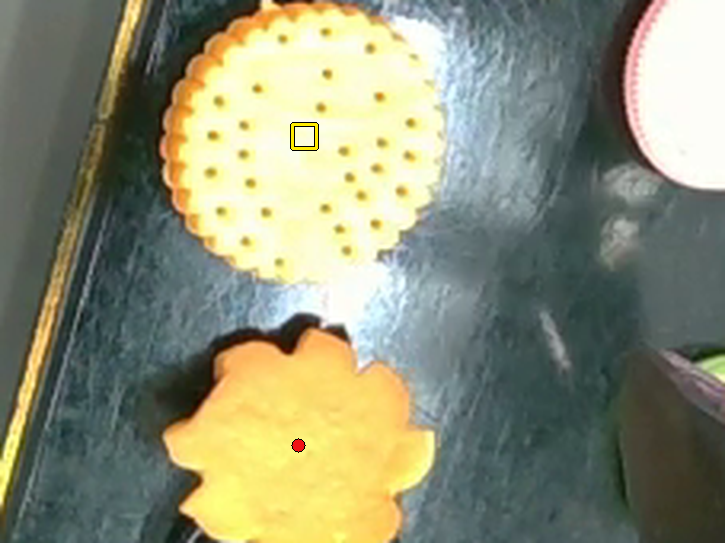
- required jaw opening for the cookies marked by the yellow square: 4.9cm
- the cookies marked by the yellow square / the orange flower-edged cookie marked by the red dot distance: 5.3cm
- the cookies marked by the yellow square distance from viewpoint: 21.0cm
